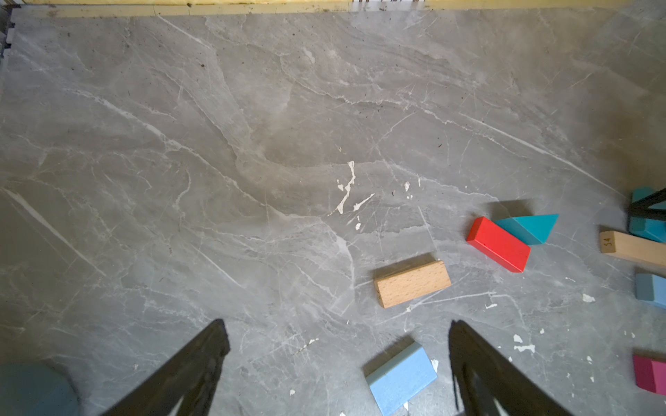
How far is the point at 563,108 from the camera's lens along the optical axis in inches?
12.73

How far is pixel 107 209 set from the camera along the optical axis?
0.229 m

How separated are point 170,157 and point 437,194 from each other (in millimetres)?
299

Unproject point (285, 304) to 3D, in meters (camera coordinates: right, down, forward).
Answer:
(-0.047, 0.093, 0.226)

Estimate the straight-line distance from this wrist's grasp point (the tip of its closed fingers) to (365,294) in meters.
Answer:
0.149

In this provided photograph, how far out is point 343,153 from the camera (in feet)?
0.894

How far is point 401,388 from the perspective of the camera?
8.15 inches

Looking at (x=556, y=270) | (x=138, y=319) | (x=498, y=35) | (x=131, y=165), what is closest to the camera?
(x=138, y=319)

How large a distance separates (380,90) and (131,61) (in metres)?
0.298

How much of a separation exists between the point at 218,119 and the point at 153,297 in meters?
0.182

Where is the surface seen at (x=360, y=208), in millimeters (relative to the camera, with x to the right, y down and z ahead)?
(29, 6, 258)

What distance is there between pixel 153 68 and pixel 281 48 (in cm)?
15.2

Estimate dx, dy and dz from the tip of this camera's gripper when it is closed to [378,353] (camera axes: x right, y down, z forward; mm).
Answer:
(43, 85, 130)

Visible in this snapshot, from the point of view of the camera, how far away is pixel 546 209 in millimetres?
281

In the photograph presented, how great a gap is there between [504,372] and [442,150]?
0.848 ft

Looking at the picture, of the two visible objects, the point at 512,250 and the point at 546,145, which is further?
the point at 546,145

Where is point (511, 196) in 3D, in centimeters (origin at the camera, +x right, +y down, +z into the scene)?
(21.4, -0.7, 28.1)

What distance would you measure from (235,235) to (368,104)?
21.3 centimetres

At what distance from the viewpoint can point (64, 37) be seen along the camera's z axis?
268 mm

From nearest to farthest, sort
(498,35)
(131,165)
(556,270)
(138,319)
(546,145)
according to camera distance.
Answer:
(138,319), (131,165), (556,270), (546,145), (498,35)

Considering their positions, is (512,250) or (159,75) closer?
(512,250)

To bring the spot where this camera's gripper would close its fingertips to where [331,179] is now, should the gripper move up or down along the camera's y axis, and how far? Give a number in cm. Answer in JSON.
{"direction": "up", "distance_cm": 7.6}

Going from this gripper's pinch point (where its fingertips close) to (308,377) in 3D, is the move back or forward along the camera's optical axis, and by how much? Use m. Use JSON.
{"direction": "forward", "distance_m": 0.118}

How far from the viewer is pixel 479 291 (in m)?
0.249

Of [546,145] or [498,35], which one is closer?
[546,145]

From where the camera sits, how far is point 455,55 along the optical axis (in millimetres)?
327

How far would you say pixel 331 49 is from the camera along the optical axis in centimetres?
30.7
